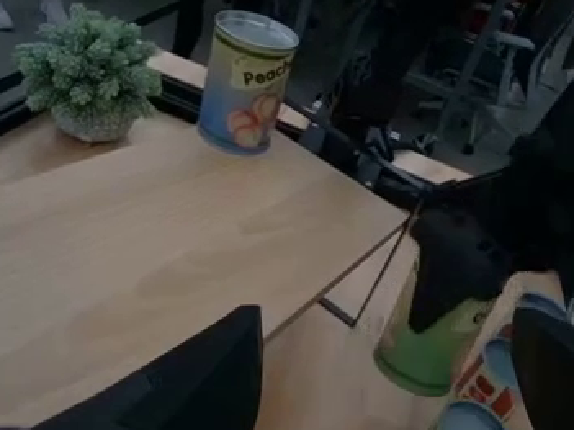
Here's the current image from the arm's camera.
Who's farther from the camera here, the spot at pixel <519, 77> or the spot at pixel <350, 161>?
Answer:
the spot at pixel <519, 77>
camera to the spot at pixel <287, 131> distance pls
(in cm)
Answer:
74.7 centimetres
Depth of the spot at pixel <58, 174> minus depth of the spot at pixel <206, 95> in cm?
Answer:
-6.6 centimetres
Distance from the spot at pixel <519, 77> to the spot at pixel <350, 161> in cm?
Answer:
338.8 centimetres
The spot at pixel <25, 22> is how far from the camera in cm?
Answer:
321.7 centimetres
